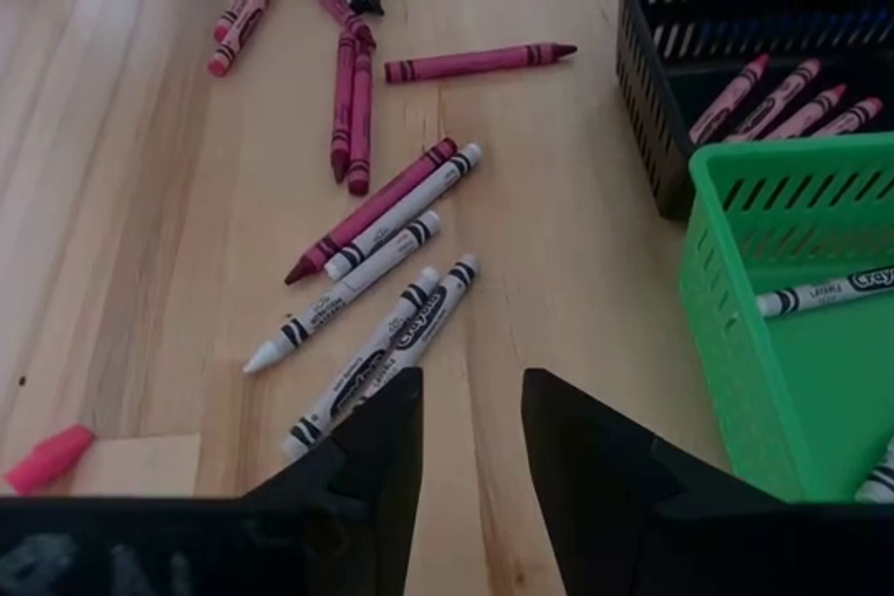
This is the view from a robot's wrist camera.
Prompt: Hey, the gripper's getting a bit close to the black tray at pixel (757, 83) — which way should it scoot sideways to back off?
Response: left

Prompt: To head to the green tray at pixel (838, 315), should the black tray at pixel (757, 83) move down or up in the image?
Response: down

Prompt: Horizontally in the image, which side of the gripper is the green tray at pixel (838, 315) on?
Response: right

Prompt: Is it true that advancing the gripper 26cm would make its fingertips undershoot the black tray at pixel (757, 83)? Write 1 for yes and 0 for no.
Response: 0

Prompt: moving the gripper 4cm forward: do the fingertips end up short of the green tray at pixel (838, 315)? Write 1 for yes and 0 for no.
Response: 1

